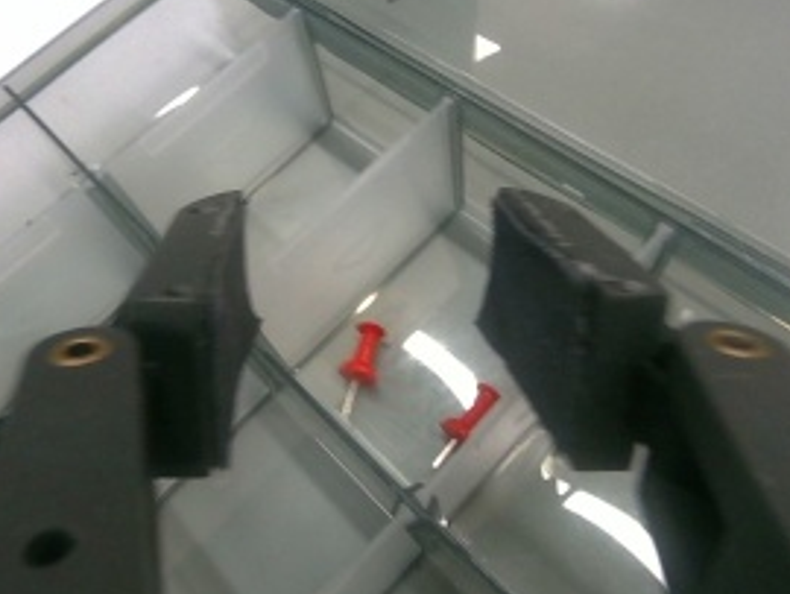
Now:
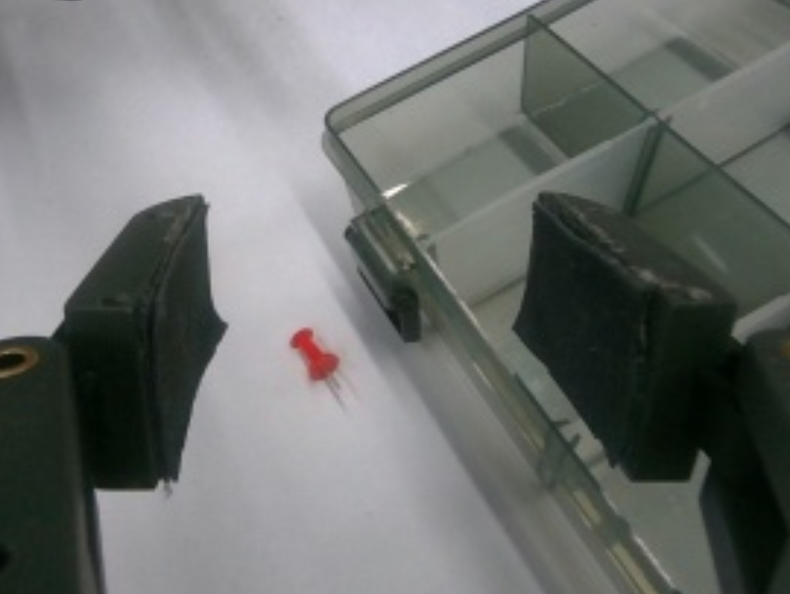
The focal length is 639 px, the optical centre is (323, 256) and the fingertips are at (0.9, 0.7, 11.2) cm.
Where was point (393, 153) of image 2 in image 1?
out of view
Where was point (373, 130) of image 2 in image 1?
out of view
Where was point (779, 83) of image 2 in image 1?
[270, 99]
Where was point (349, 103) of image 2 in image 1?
out of view
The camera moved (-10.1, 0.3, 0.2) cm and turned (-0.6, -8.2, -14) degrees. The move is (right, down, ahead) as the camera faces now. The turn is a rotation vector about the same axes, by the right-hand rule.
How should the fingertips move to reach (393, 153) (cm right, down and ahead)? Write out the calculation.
In image 1: out of view, so can't triangulate
Depth by eye ≈ 18.5 cm
Right of the camera = (x - centre x) * depth / focal length = (393 - 323) * 18.5 / 639 = 2.0 cm
Down from the camera = (y - centre y) * depth / focal length = (153 - 256) * 18.5 / 639 = -3.0 cm
Offset = (right, down, depth) - fingertips = (2.0, -3.0, 18.5) - (0.9, 0.7, 11.2) = (1.1, -3.7, 7.3) cm
If I closed now, would that point be between the fingertips? no
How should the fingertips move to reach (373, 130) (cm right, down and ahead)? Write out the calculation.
In image 1: out of view, so can't triangulate
Depth by eye ≈ 17.4 cm
Right of the camera = (x - centre x) * depth / focal length = (373 - 323) * 17.4 / 639 = 1.4 cm
Down from the camera = (y - centre y) * depth / focal length = (130 - 256) * 17.4 / 639 = -3.4 cm
Offset = (right, down, depth) - fingertips = (1.4, -3.4, 17.4) - (0.9, 0.7, 11.2) = (0.5, -4.1, 6.2) cm
If I closed now, would that point be between the fingertips? no
